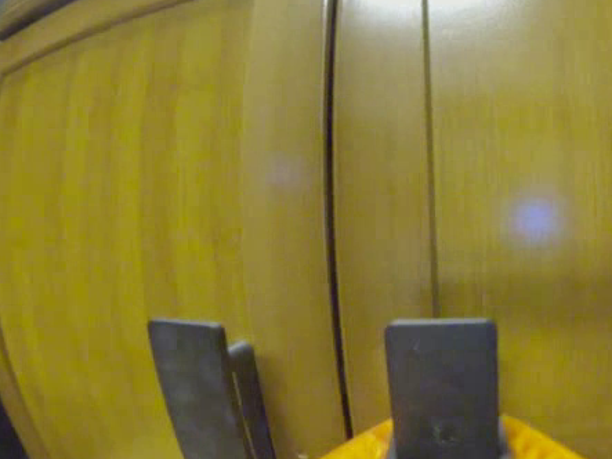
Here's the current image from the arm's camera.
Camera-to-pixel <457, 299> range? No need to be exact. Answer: 139 millimetres.
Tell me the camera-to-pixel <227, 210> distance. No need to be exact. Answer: 170 millimetres.
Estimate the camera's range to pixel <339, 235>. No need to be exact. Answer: 152 millimetres.
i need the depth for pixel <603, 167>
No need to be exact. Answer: 121 millimetres.
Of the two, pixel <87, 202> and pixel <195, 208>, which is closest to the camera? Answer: Pixel <195, 208>.
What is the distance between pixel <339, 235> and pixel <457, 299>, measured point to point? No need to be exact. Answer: 47 millimetres.
